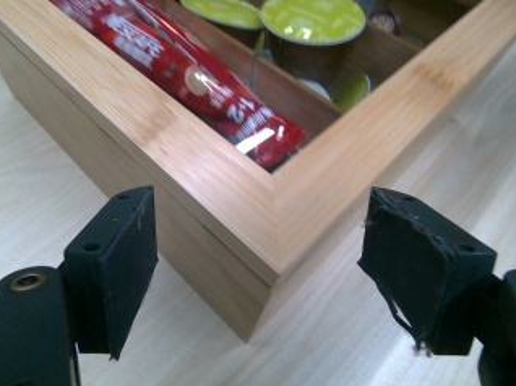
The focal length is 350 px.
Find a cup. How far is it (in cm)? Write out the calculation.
Location: (313, 28)
Edges: (268, 43), (349, 43)
Apparent size = 349 − 268 = 81 px
Actual size ≈ 4.0 cm
Depth = focal length × actual size ÷ apparent size = 350 × 4.0 ÷ 81 = 17.3 cm
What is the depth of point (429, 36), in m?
0.235
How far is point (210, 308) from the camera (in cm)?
17.2
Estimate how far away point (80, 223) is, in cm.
19.4
